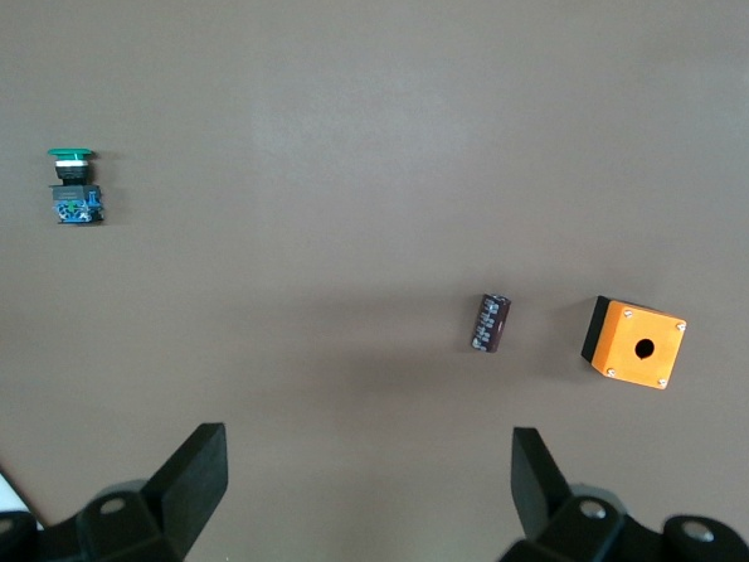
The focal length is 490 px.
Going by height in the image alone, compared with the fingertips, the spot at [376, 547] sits lower.
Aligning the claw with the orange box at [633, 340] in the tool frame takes 256 mm right and 65 mm down.
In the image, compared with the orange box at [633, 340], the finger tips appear lower.
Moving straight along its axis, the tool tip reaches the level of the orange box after 344 mm.
